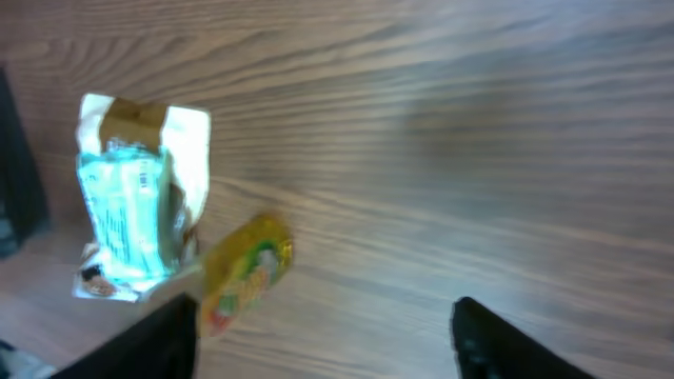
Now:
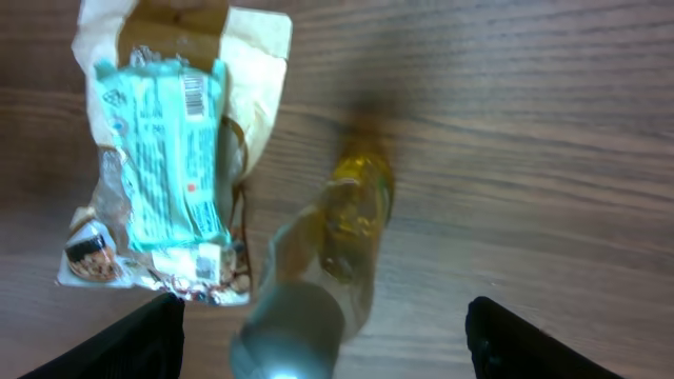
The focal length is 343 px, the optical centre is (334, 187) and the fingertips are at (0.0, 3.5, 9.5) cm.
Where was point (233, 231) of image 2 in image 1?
[183, 266]
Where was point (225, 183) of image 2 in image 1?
[170, 236]
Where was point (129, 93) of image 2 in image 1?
[99, 175]
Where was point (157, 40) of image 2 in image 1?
[123, 131]
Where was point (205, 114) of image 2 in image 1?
[150, 188]
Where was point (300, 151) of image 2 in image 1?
[226, 210]
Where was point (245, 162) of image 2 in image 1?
[189, 217]
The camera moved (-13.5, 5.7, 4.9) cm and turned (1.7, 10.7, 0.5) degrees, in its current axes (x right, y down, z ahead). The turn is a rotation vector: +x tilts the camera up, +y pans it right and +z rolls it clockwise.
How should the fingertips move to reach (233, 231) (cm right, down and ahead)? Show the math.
Match in image 1: (183, 266)
Lens distortion: small
With the camera's turn undone = (183, 266) rotated by (-1.7, -10.7, -0.5) degrees = (98, 288)
Parallax in x = 98 − 233 = -135 px
Pixels from centre = 98 − 334 = -236 px
Depth = (focal length × move right − pixels from centre × move ahead) / parallax = (343 × (-13.5) − (-236) × 4.9) / (-135) = (-4630.5 − (-1156.4)) / (-135) = -3474.1 / (-135) = 25.7 cm
Right of the camera = (x − centre x) × depth / focal length = (233 − 334) × 25.7 / 343 = -7.6 cm
Down from the camera = (y − centre y) × depth / focal length = (231 − 187) × 25.7 / 343 = 3.3 cm
Offset = (right, down, depth) − fingertips = (-7.6, 3.3, 25.7) − (0.0, 3.5, 9.5) = (-7.6, -0.2, 16.2) cm
Between the fingers? no
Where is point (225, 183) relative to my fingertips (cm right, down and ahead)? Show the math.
Match in image 1: (170, 236)
Lens distortion: small
With the camera's turn undone = (170, 236) rotated by (-1.7, -10.7, -0.5) degrees = (82, 255)
Parallax in x = 82 − 225 = -143 px
Pixels from centre = 82 − 334 = -252 px
Depth = (focal length × move right − pixels from centre × move ahead) / parallax = (343 × (-13.5) − (-252) × 4.9) / (-143) = (-4630.5 − (-1234.8)) / (-143) = -3395.7 / (-143) = 23.7 cm
Right of the camera = (x − centre x) × depth / focal length = (225 − 334) × 23.7 / 343 = -7.5 cm
Down from the camera = (y − centre y) × depth / focal length = (183 − 187) × 23.7 / 343 = -0.3 cm
Offset = (right, down, depth) − fingertips = (-7.5, -0.3, 23.7) − (0.0, 3.5, 9.5) = (-7.5, -3.8, 14.2) cm
Between the fingers? no
